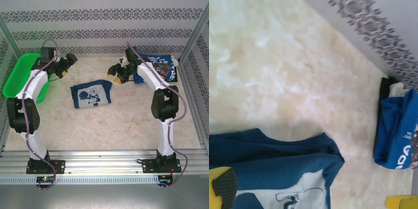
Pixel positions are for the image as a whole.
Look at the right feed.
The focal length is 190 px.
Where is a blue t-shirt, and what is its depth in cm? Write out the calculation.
Pixel: (404, 131)
Endpoints: (402, 168), (414, 90)
Size in pixels = √((414 − 402)² + (168 − 90)²) = 79 px
True size ≈ 21.8 cm
Distance = focal length × true size / size in pixels = 190 × 21.8 / 79 = 52.4 cm
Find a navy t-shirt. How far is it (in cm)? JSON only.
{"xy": [269, 184], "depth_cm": 23.7}
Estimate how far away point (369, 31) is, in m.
0.40
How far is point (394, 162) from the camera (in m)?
0.49
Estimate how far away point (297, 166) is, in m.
0.26
